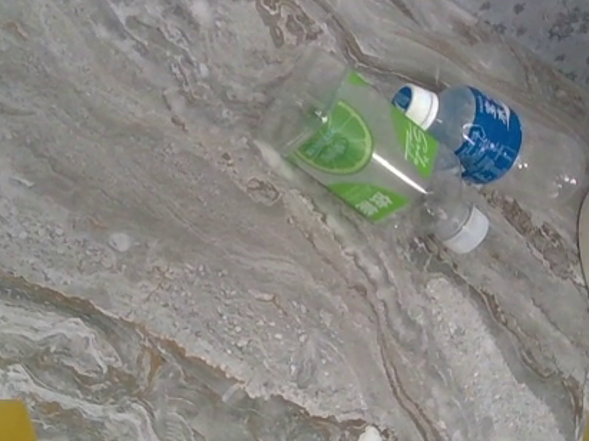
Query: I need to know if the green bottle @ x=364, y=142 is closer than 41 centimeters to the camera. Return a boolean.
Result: True
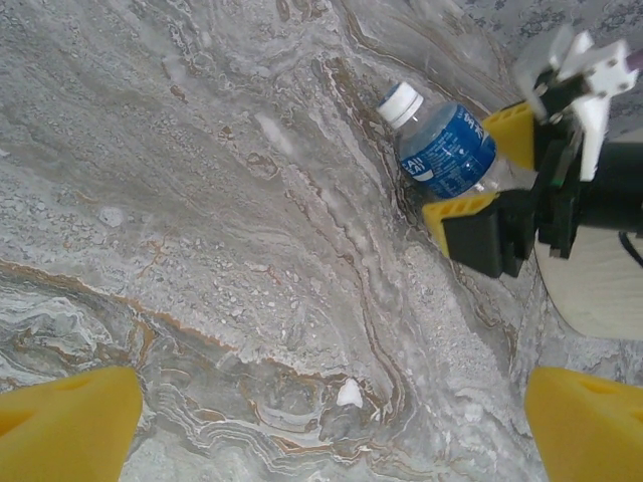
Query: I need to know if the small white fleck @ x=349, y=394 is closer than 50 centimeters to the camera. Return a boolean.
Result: True
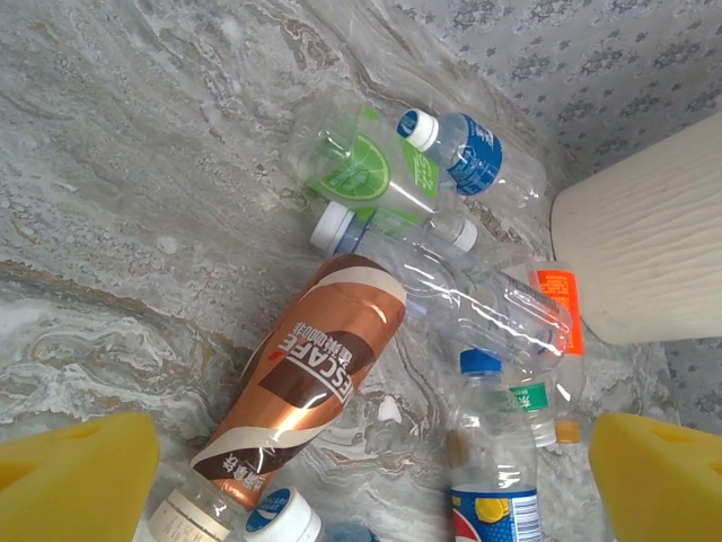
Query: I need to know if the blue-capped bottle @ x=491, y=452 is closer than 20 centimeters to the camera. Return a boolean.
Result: False
